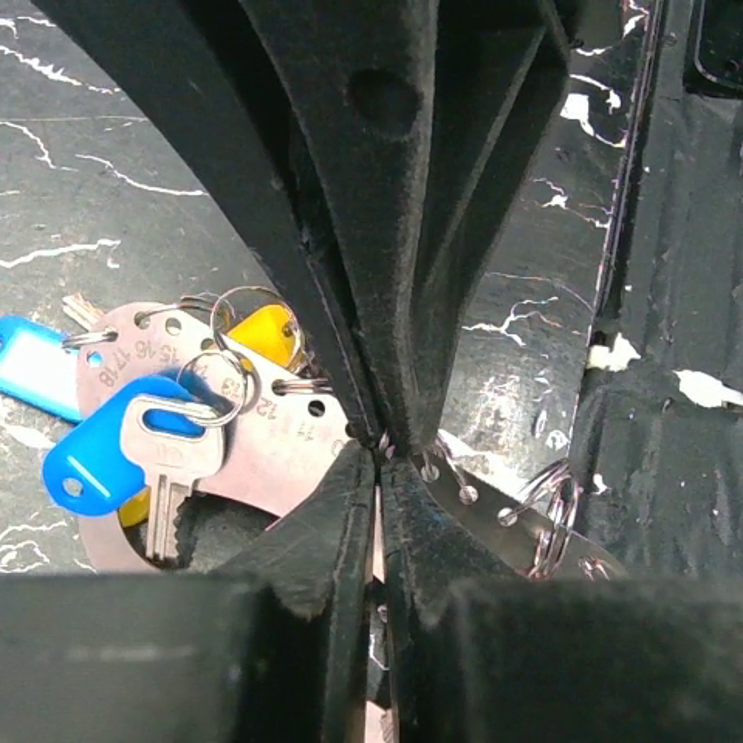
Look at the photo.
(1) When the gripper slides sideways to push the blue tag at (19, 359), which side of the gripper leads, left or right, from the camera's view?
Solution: Left.
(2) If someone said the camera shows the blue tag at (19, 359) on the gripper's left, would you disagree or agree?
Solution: Agree.
